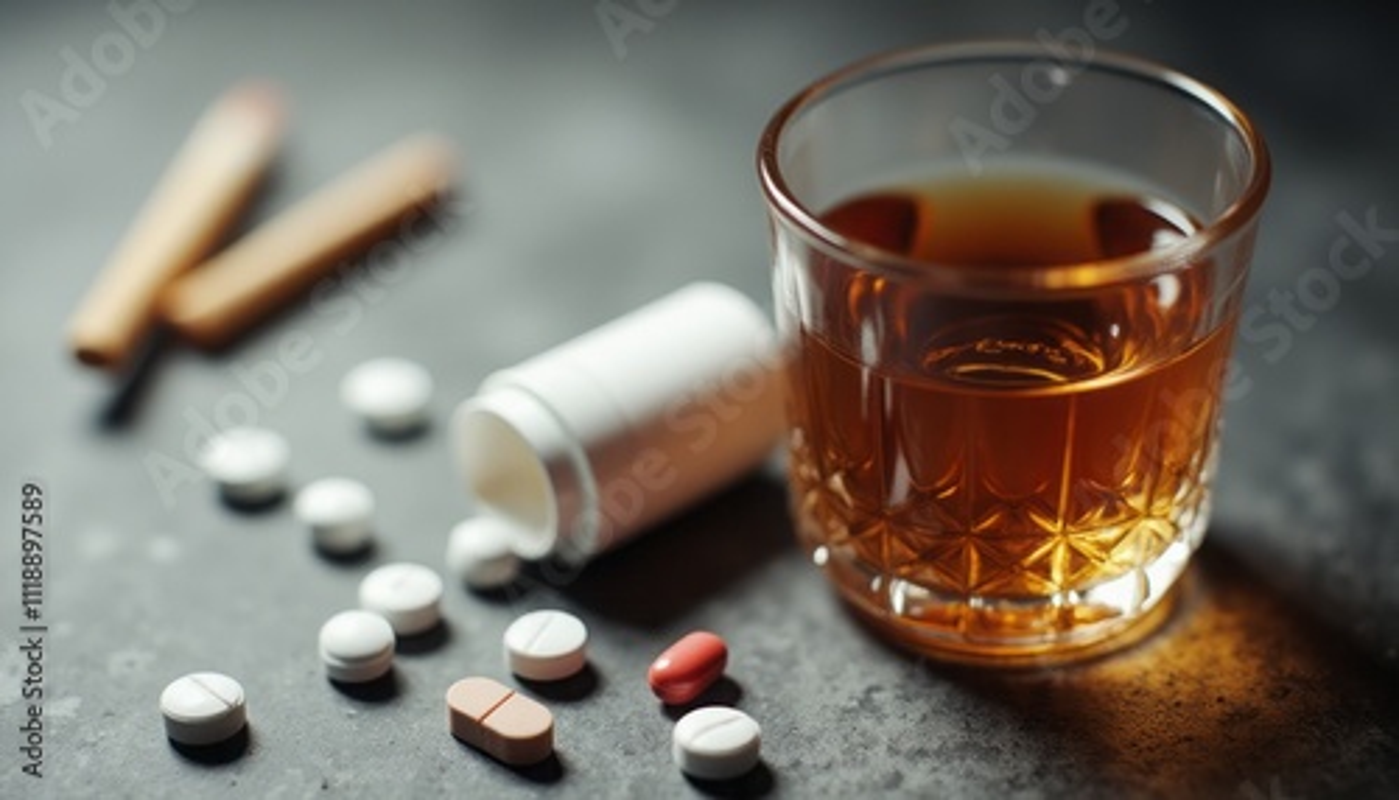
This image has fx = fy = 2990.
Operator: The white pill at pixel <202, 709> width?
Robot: 1.2 cm
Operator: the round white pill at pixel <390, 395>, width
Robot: 1.3 cm
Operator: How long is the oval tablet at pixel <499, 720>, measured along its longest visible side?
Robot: 1.7 cm
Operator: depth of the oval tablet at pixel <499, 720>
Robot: 43.3 cm
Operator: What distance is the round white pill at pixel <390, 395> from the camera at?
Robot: 50.0 cm
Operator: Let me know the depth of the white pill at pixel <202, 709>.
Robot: 43.5 cm
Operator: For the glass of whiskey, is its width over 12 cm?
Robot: No
